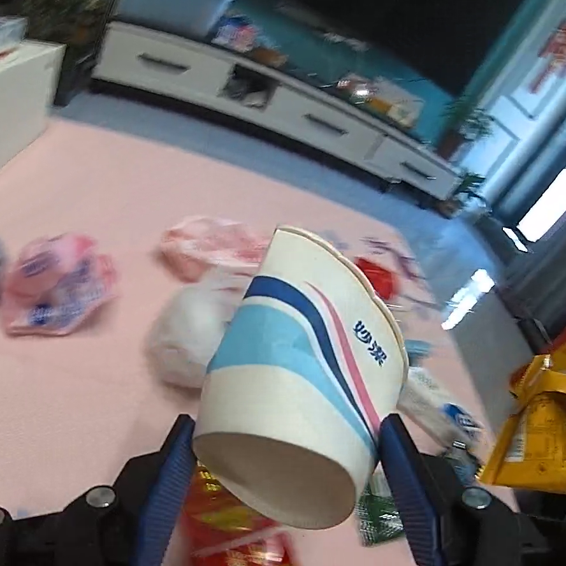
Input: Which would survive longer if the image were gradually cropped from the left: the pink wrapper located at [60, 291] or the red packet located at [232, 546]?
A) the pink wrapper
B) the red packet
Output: B
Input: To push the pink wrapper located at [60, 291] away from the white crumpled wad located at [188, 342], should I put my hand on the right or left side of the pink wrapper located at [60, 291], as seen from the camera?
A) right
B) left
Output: A
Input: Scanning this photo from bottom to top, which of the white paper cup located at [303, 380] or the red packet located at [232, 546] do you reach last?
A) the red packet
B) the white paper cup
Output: B
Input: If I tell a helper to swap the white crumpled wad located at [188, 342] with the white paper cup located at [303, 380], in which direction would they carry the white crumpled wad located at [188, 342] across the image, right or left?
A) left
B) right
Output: B
